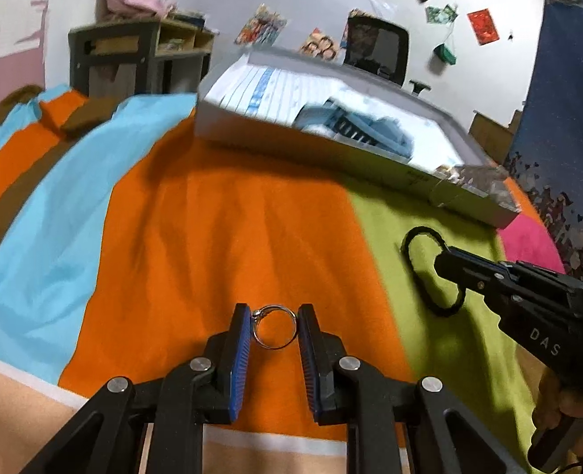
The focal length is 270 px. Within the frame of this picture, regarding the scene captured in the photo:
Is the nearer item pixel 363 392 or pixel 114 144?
pixel 363 392

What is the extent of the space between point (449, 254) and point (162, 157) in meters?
0.244

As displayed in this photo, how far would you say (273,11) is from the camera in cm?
149.8

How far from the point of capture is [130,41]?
661mm

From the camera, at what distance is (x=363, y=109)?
31.9 centimetres

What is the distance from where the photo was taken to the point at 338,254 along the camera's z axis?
177 mm

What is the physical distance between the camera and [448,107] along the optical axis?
1.983 m

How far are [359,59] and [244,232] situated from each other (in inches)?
69.21

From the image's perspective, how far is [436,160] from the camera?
281mm

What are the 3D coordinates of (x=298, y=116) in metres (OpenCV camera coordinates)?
(0.005, -0.080, 0.169)

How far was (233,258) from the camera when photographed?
165 mm

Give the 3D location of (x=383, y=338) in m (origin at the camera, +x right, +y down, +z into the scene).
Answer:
(0.052, 0.056, 0.140)

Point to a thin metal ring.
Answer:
(274,329)

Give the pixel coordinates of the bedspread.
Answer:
(198, 244)

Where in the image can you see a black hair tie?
[425, 271]

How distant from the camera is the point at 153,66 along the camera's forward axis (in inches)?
30.08

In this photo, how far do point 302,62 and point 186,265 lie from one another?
353mm

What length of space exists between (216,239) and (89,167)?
0.635 feet

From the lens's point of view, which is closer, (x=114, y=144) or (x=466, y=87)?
(x=114, y=144)

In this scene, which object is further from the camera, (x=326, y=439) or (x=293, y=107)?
(x=293, y=107)
